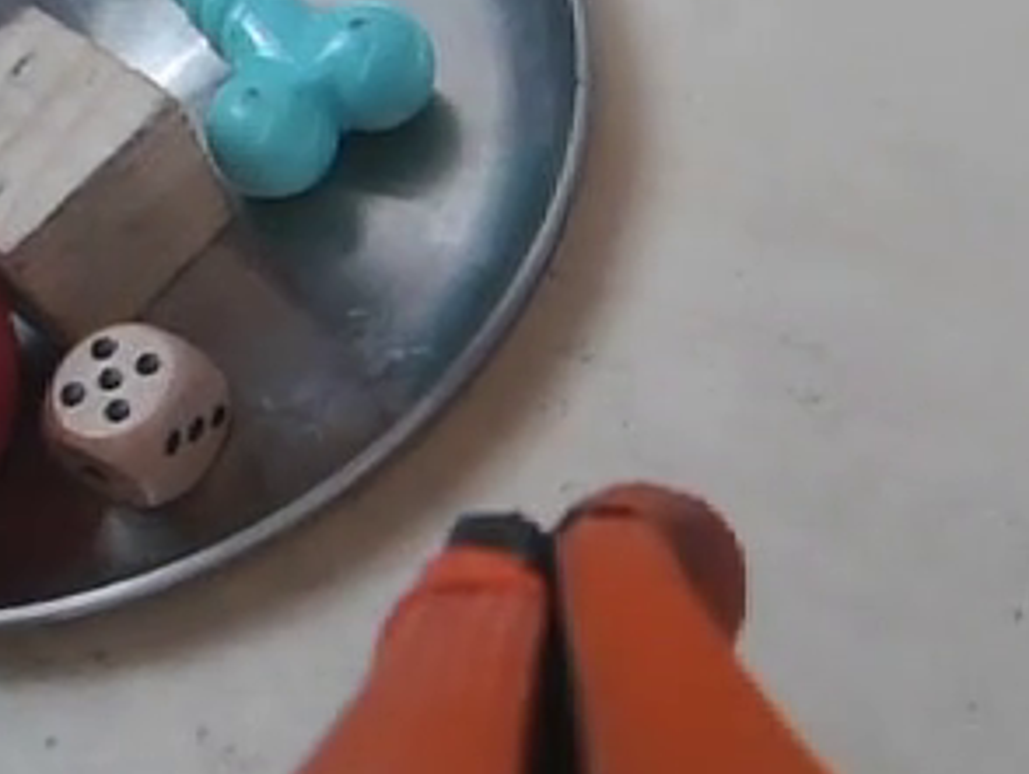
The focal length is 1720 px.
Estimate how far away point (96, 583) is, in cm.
35.6
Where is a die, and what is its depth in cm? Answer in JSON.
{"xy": [134, 401], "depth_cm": 35.4}
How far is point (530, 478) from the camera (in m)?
0.37
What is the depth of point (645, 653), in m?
0.10
